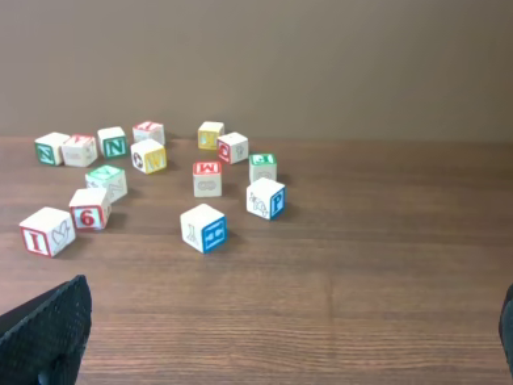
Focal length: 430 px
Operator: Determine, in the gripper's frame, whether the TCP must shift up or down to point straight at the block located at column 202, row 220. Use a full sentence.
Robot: For pointing at the block located at column 202, row 220, the required vertical shift in the tool frame is down.
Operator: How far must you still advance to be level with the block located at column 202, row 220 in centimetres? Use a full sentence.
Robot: Ignoring sideways offset, the block located at column 202, row 220 is ahead of the fingertips along the gripper's pointing direction by 25.8 cm.
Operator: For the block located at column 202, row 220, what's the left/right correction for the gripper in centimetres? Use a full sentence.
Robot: The lateral shift required before the jaws line up with the block located at column 202, row 220 is 8.8 cm to the left.
